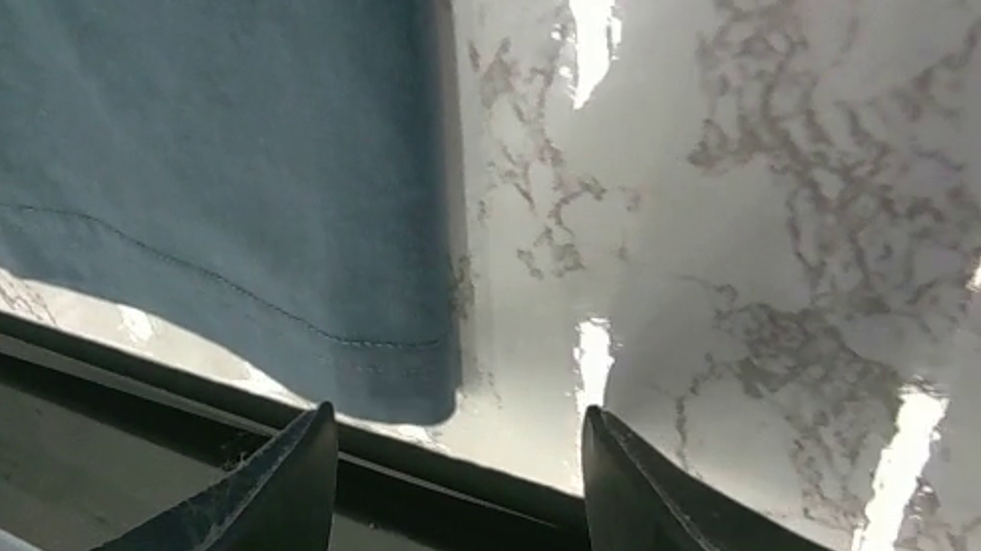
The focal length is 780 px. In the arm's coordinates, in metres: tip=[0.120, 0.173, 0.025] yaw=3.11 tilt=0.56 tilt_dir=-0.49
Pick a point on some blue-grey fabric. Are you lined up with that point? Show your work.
Blue-grey fabric: at (138, 62)
Spot straight below the gripper: (498, 375)
Error right in the picture ~ -0.076 m
Error up in the picture ~ 0.056 m
Picture right, in the arm's axes = (cos(yaw), sin(yaw)) = (cos(3.11), sin(3.11)) = (-1.000, 0.032)
Picture up, in the arm's axes = (-sin(yaw), cos(yaw)) = (-0.032, -1.000)
Move = error right * picture right + error up * picture up = -0.076 * (-1.000, 0.032) + 0.056 * (-0.032, -1.000) = (0.074, -0.058) m
New position = tip + move = (0.120, 0.173) + (0.074, -0.058) = (0.194, 0.115) m
Distance to move = sqrt(0.074**2 + (-0.058)**2) = 0.094 m
Lined up (within 0.02 m)? 0.094 >= 0.02, so no
